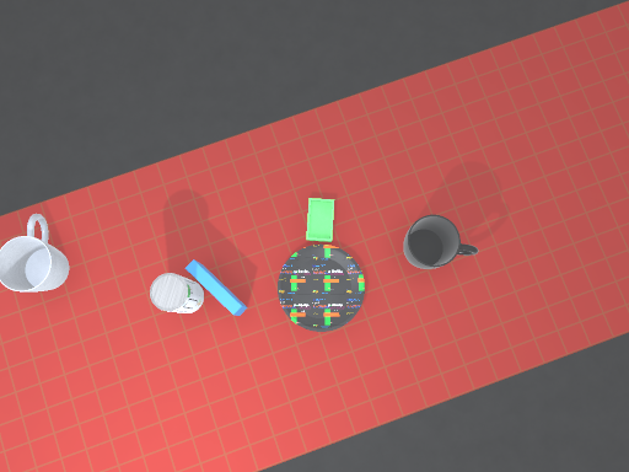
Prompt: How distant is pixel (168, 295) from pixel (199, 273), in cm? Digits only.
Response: 7.5

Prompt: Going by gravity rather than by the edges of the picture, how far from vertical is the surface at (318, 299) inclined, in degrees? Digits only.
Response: 90

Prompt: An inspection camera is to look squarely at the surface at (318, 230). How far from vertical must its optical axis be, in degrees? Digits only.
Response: 1

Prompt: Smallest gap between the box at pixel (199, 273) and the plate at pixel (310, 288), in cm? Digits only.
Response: 5.2

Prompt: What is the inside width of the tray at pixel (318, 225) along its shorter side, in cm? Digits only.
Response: 3.5

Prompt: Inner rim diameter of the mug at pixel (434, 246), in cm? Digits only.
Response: 7.4

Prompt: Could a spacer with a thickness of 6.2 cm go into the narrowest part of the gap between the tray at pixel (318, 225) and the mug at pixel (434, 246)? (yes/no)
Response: yes

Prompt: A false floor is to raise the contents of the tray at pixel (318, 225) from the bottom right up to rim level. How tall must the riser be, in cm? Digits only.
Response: 0.8

